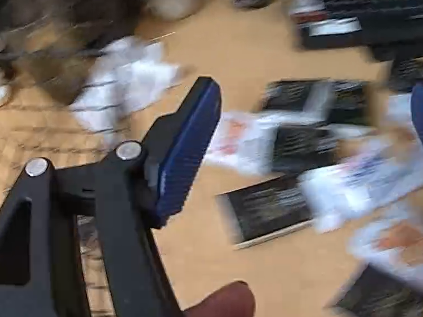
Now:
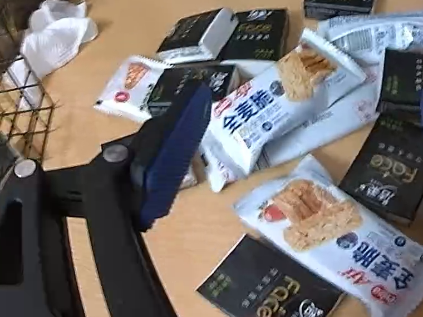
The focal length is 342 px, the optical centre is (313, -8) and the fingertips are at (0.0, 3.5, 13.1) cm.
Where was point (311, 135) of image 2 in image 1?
[401, 186]
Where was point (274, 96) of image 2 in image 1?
[380, 161]
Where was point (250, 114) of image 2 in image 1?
[367, 175]
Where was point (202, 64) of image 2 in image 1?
[308, 127]
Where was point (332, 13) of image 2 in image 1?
[404, 88]
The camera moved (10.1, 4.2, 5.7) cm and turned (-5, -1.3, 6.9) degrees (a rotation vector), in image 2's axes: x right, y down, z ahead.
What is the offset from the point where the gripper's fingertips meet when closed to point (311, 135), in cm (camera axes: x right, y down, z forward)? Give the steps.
In image 1: (401, 186)
Lens distortion: too large to triangulate
Depth ≈ 21.0 cm
Right of the camera ≈ -0.1 cm
Down from the camera ≈ 9.3 cm
Offset = (right, down, depth) - fingertips = (-0.1, 9.3, 21.0) - (0.0, 3.5, 13.1) = (-0.1, 5.8, 7.9) cm
Between the fingers? no
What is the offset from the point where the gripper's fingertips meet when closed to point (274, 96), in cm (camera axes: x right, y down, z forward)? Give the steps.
In image 1: (380, 161)
Lens distortion: too large to triangulate
Depth ≈ 20.4 cm
Right of the camera ≈ -2.4 cm
Down from the camera ≈ 6.4 cm
Offset = (right, down, depth) - fingertips = (-2.4, 6.4, 20.4) - (0.0, 3.5, 13.1) = (-2.4, 2.9, 7.3) cm
Between the fingers? no
